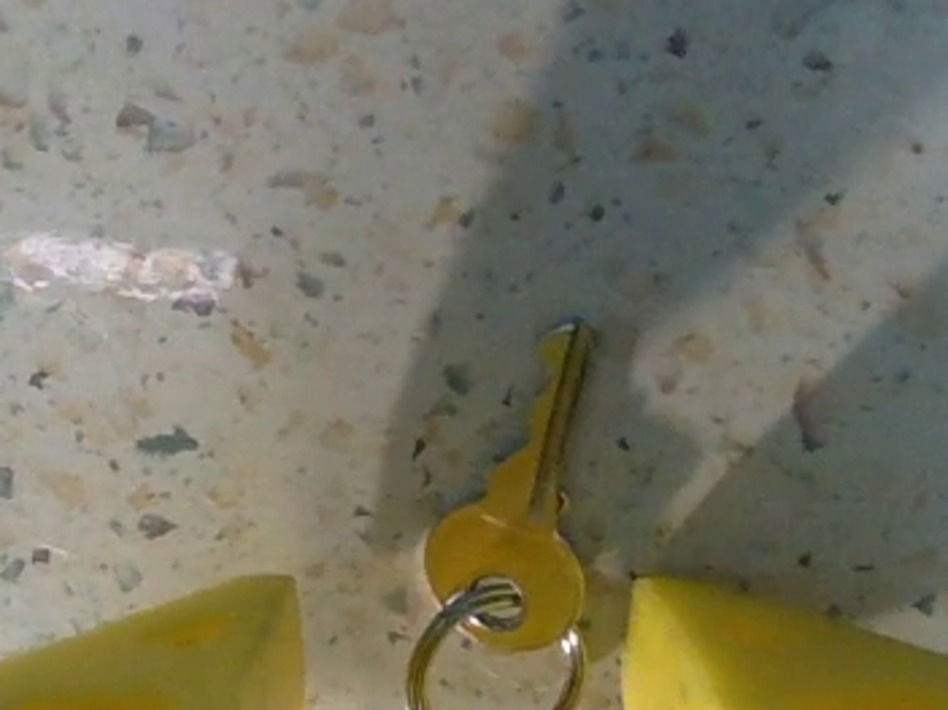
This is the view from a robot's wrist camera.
**If you traced a finger across the picture starting from its left side, would it hit the small metal key seen at (x=525, y=484) after the white scuff?
[A] no
[B] yes**
B

**If this photo were flipped vertically, which side of the small metal key seen at (x=525, y=484) would the white scuff appear on, right or left?
[A] right
[B] left**
B

**Starting a slow downward pan at the top of the picture, which would a viewer see before the other: the small metal key seen at (x=525, y=484) or the white scuff?
[A] the white scuff
[B] the small metal key**
A

